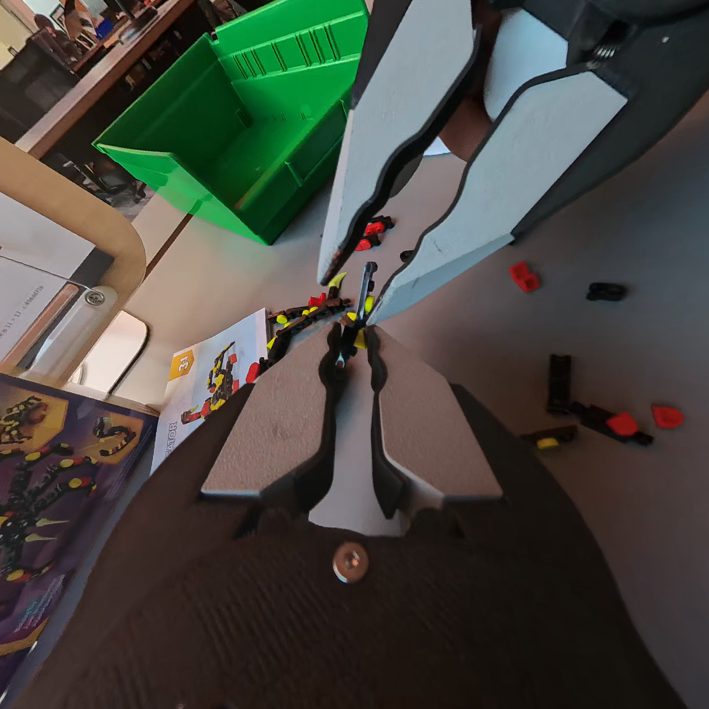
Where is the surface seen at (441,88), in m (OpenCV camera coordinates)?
(0.027, -0.083, 0.093)

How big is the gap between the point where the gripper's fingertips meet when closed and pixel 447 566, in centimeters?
11.6

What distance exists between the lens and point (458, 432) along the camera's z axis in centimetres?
7.8

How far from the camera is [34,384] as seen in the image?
0.560 feet

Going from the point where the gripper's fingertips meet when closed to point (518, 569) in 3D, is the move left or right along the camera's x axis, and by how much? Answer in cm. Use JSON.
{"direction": "right", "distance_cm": 2.7}

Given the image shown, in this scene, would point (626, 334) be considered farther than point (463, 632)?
Yes

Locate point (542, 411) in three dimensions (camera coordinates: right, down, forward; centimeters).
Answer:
(8.8, 2.6, 13.9)

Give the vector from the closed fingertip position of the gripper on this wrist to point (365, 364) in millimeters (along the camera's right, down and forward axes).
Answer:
(7, 21, 36)

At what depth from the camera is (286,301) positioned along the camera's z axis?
0.810ft

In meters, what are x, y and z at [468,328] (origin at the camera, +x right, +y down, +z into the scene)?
(0.066, -0.015, 0.172)

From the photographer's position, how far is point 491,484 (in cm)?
6.6

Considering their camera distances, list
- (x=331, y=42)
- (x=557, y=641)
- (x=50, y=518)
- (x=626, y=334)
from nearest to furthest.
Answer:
1. (x=557, y=641)
2. (x=626, y=334)
3. (x=50, y=518)
4. (x=331, y=42)

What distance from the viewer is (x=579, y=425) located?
130mm

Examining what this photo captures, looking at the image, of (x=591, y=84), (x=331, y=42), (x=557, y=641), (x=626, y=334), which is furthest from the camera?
(x=331, y=42)

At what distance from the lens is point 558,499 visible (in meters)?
0.063

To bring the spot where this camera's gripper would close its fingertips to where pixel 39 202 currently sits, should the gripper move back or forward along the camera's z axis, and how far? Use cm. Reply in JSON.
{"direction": "forward", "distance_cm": 7.4}

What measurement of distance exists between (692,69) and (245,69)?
0.492m

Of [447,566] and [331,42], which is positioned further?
[331,42]

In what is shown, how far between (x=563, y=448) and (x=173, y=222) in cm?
50.2

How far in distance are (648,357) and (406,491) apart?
13.7 cm

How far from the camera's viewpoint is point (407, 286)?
0.116m

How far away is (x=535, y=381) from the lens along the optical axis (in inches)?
5.72

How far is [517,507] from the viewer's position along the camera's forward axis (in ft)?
0.202

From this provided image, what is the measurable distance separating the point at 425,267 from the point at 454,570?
0.302 ft

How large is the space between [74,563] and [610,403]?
1.102ft

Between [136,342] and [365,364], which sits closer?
[365,364]

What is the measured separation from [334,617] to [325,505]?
0.124 meters
